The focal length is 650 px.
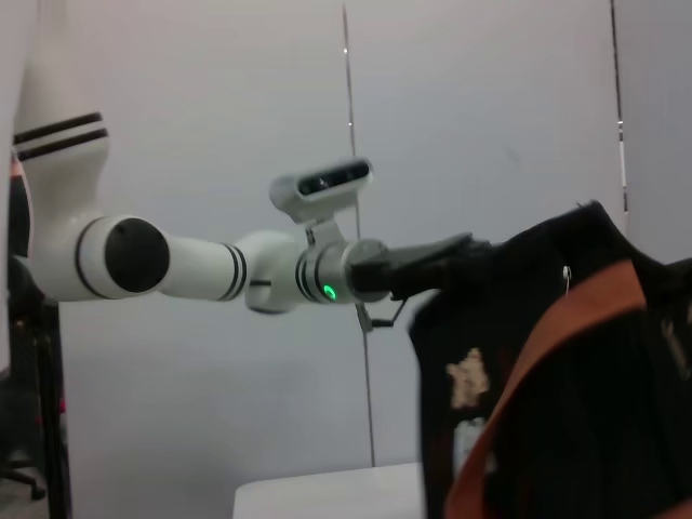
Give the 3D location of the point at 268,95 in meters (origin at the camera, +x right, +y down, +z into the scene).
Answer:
(-0.118, -0.230, 0.915)

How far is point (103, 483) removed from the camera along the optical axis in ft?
3.079

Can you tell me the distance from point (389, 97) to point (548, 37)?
9.64 inches

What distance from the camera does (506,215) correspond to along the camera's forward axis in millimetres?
958

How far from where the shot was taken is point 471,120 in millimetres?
942

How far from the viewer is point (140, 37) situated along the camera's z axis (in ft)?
2.935

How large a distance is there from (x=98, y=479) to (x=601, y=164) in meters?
0.854

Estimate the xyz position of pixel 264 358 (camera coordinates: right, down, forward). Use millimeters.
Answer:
(-129, 141, 948)

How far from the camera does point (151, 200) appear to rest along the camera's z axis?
2.988 feet

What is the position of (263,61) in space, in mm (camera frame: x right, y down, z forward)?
(-125, -277, 911)

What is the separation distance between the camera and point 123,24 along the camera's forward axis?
0.891 metres

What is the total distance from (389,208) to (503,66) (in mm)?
259

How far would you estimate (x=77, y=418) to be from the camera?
0.930 meters

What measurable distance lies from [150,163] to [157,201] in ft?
0.172

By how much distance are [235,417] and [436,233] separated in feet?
1.296

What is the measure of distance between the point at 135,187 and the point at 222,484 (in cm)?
44.1

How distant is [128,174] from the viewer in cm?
90.6

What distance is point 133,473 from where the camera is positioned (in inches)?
37.00
